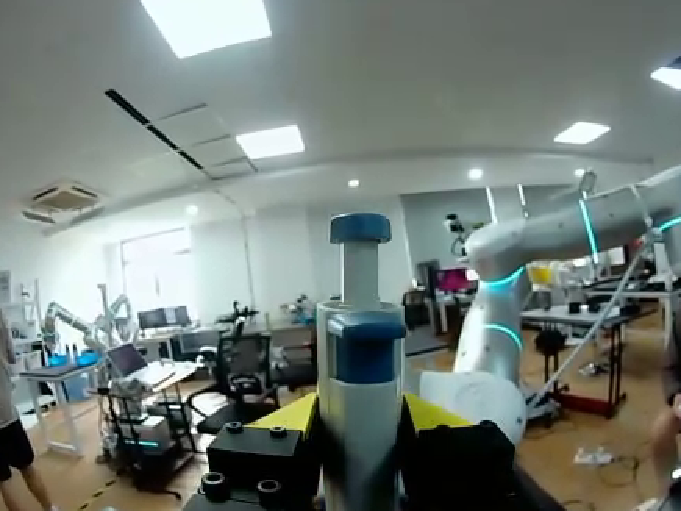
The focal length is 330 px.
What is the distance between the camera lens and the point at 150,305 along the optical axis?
508.3 cm

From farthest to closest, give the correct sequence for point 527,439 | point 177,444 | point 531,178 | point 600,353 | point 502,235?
1. point 531,178
2. point 600,353
3. point 177,444
4. point 527,439
5. point 502,235

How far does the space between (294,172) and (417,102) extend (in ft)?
5.672

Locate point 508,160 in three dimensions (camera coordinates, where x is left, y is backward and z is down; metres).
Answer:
(-2.322, -4.085, -1.362)

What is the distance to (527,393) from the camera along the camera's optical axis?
2.137 metres

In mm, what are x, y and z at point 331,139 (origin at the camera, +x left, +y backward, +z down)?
(97, -3327, -1210)

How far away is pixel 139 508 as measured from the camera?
126.7 cm

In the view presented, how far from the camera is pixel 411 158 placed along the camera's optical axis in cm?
387.4

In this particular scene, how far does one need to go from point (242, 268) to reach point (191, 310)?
115.7 cm

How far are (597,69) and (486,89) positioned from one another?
106.9cm

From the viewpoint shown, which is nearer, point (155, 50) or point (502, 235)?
point (502, 235)

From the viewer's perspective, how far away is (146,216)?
13.878 feet

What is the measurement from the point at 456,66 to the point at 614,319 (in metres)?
2.091

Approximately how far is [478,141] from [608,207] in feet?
12.138

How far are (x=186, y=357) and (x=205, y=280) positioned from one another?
129.0cm

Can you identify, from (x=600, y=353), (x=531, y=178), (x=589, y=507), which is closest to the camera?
(x=589, y=507)

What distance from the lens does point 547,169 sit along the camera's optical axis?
14.823 ft

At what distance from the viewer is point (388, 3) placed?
144.8cm

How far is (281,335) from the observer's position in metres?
3.789

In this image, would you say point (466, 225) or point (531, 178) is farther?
point (531, 178)

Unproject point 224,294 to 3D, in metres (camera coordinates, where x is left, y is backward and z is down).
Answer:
(1.887, -5.121, 0.617)

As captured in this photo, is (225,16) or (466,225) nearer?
(225,16)

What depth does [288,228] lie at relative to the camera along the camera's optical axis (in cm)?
528.1
